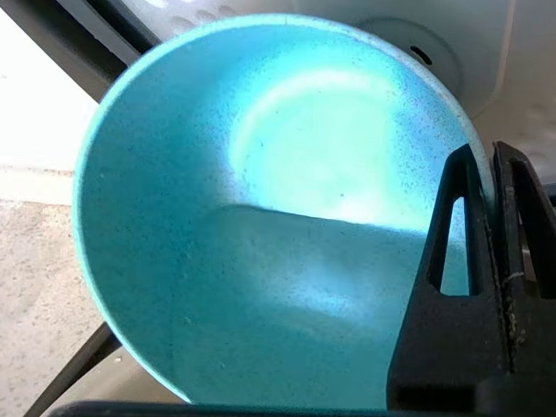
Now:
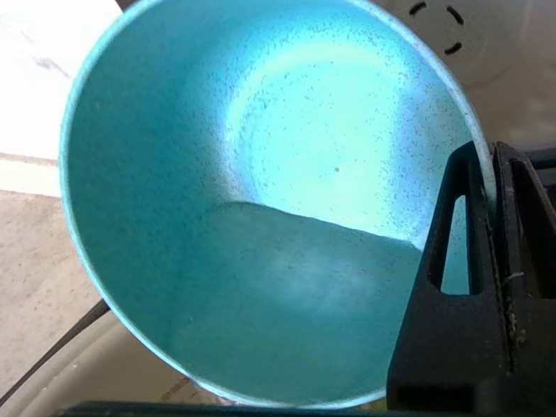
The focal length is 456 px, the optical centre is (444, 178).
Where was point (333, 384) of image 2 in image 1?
out of view
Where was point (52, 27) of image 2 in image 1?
out of view
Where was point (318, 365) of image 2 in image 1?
out of view
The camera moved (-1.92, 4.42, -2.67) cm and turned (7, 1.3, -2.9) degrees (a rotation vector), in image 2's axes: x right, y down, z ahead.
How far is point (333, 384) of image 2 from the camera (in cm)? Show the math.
Match in image 1: out of view, so can't triangulate
Depth ≈ 15.7 cm
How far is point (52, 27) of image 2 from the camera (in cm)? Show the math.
Match in image 1: out of view, so can't triangulate
Depth ≈ 33.5 cm
